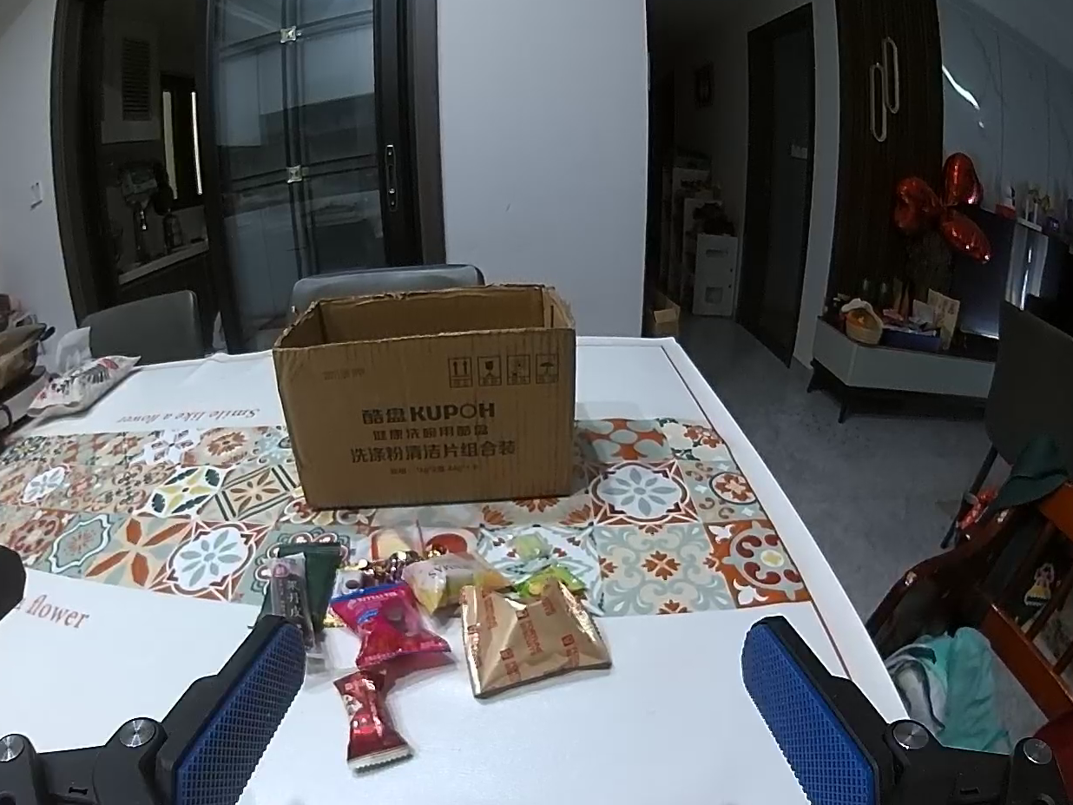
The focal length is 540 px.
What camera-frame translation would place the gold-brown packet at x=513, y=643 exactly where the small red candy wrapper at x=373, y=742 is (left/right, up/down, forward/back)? left by 2.9 in, then down by 1.8 in, then back by 1.6 in
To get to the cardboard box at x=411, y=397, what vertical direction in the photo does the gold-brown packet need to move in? up
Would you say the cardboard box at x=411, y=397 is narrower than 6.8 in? nope
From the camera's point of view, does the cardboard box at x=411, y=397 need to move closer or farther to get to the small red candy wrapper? closer
